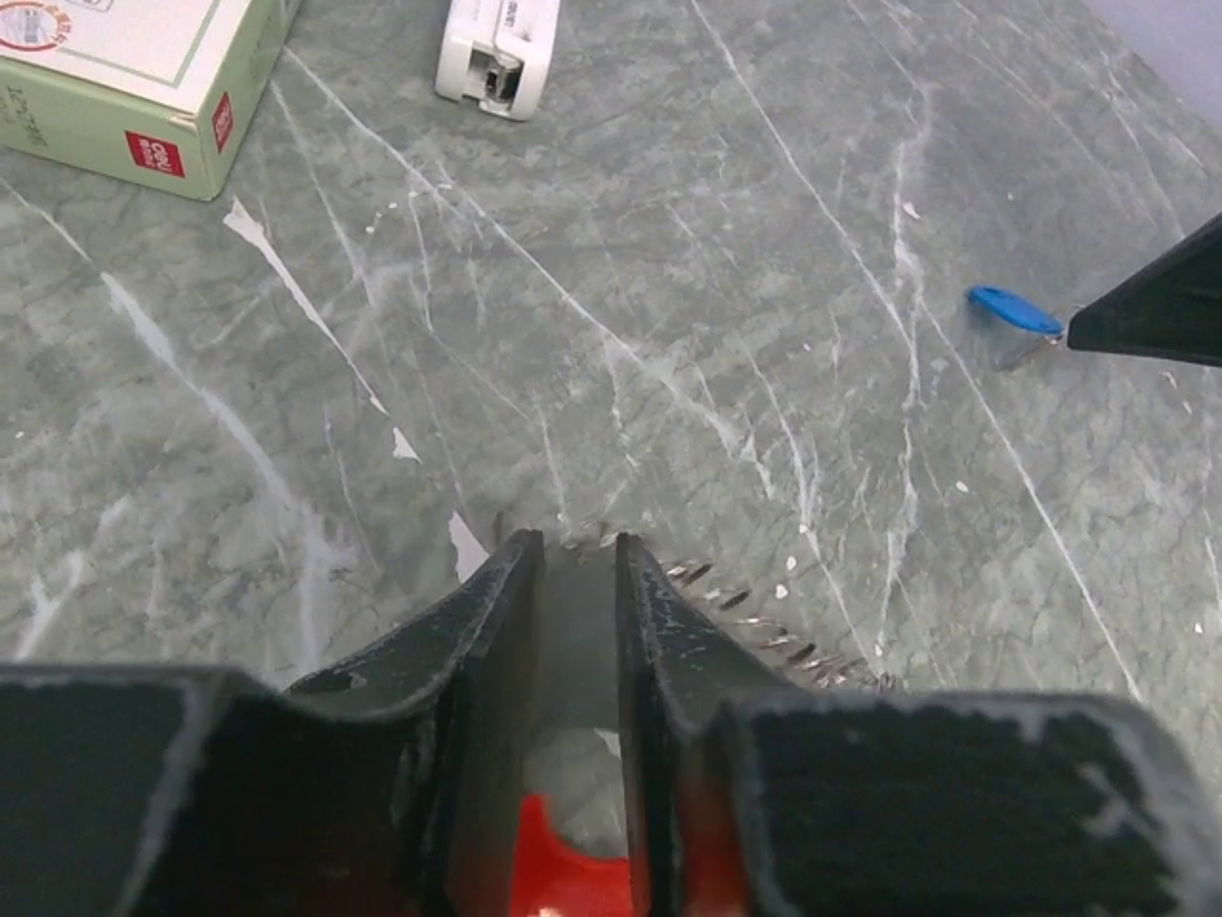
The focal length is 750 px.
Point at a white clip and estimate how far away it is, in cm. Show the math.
Pixel: (499, 42)
Endpoints: (443, 41), (549, 63)
Apparent size = √((549 − 443)² + (63 − 41)²) = 108 px
Actual size ≈ 3.6 cm
Distance from the camera = focal length × actual size ÷ apparent size = 750 × 3.6 ÷ 108 = 25.0 cm
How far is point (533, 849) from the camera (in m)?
0.169
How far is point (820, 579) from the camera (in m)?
0.229
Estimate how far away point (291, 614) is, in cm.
17.4
